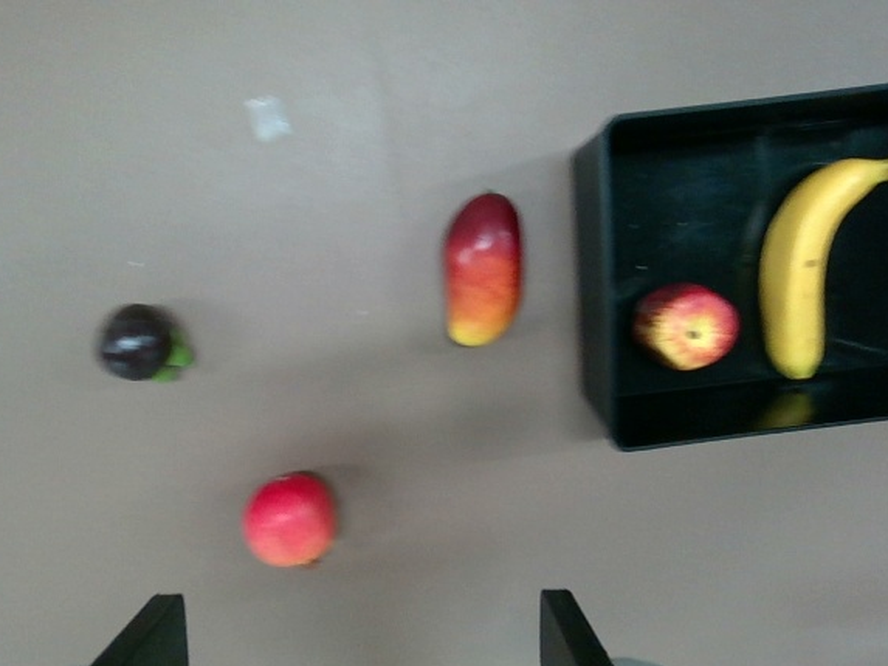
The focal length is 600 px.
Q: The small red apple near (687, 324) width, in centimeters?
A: I'd put it at 7.5 cm.
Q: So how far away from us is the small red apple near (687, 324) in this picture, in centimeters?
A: About 46.5 cm from the camera.
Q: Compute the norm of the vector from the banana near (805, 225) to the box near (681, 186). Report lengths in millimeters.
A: Approximately 100 mm.
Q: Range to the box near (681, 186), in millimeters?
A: 502 mm.
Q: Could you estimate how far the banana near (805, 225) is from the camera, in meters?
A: Depth: 0.479 m.
